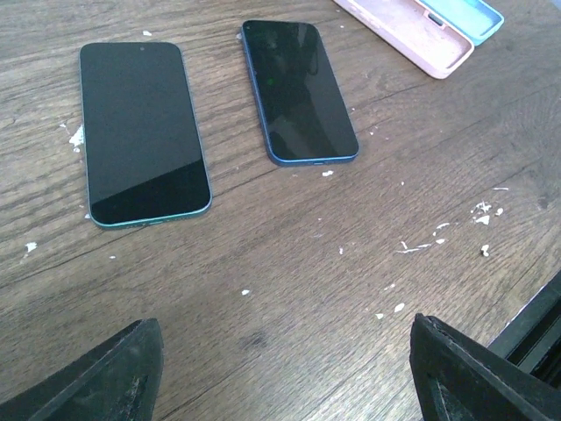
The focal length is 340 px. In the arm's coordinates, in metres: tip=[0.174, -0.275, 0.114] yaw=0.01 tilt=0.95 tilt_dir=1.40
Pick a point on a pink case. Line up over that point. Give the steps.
Pink case: pixel (414, 30)
Spot straight below the gripper: (241, 368)
Error right in the image ≈ 0.163 m
Error up in the image ≈ 0.324 m
Image right, in the arm's axes = (cos(yaw), sin(yaw)) = (cos(0.01), sin(0.01)) = (1.000, 0.010)
Image up, in the arm's axes = (-sin(yaw), cos(yaw)) = (-0.010, 1.000)
Move = error right × image right + error up × image up = 0.163 × (1.000, 0.010) + 0.324 × (-0.010, 1.000) = (0.160, 0.326) m
Goal = tip + move = (0.174, -0.275) + (0.160, 0.326) = (0.334, 0.051) m
Length of the move = √(0.160² + 0.326²) = 0.363 m
Already lined up (within 0.02 m)? 0.363 ≥ 0.02, so no
